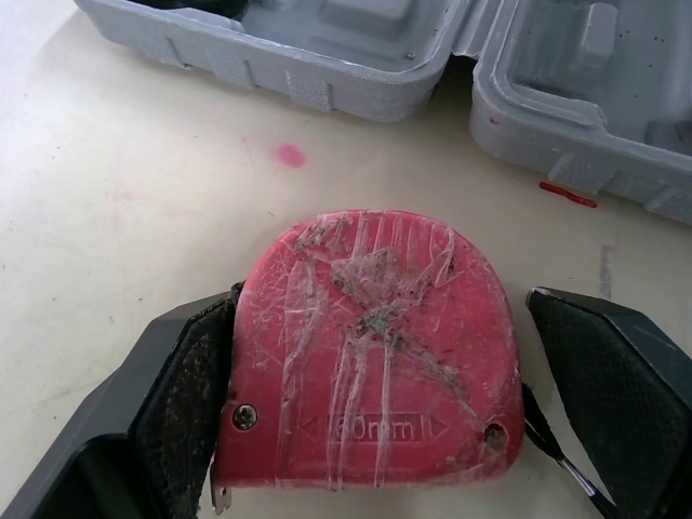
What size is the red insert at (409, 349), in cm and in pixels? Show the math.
Real span ≈ 5.5 cm
Edges: (234, 349), (516, 349)
Span in the image = 516 - 234 = 282 px
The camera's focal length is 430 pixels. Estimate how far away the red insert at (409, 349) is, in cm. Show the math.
Depth = focal length * real span / span in the image = 430 * 5.5 / 282 = 8.4 cm
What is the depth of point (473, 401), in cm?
7.8
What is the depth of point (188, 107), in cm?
12.6
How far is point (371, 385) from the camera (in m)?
0.079
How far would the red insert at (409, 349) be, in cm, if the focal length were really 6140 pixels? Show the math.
Depth = focal length * real span / span in the image = 6140 * 5.5 / 282 = 119.8 cm
